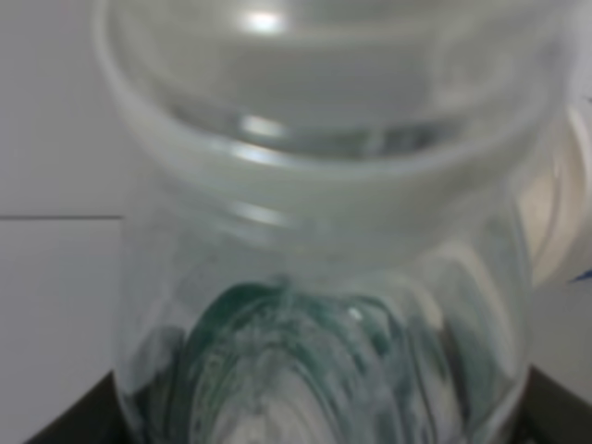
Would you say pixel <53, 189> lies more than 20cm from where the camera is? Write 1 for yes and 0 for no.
1

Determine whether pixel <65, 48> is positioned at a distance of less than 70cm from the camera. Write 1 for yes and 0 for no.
1

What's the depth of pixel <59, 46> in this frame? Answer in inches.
Its depth is about 11.0in.

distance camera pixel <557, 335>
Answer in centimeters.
I'd estimate 23.1cm.

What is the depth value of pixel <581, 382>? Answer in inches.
Roughly 8.6in from the viewpoint.

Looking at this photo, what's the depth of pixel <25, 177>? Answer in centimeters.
About 31.8cm.

